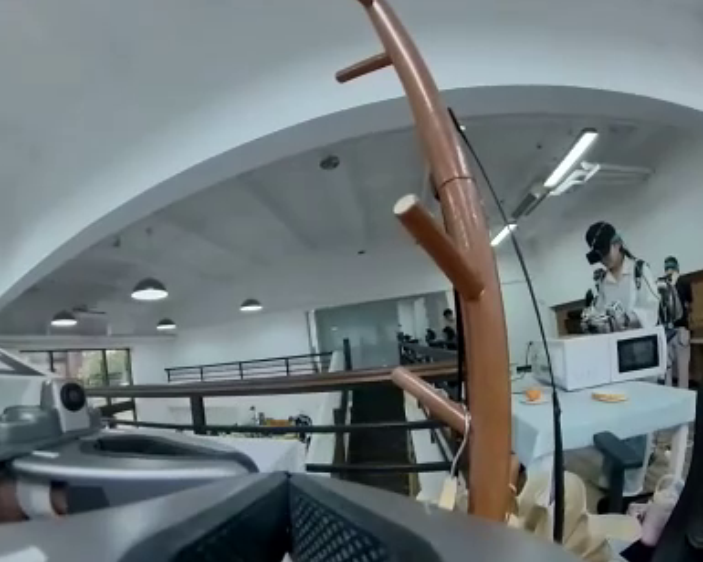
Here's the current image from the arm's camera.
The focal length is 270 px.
Guess how far the surface at (x=393, y=124) is from the lens. Reply in plain English.
Answer: The depth is 137 centimeters.
Depth of the surface at (x=137, y=230) from the viewer? Reply in plain English.
Answer: About 308 centimeters.
More than 50 centimeters between the camera and the surface at (x=446, y=376)?
Answer: Yes.
How far away from the viewer does the surface at (x=437, y=446) sit? Reply in plain English.
Answer: I'd say 207 centimeters.
Depth estimate for the surface at (x=545, y=362), please. Reply in plain English.
Answer: It's 135 centimeters away.
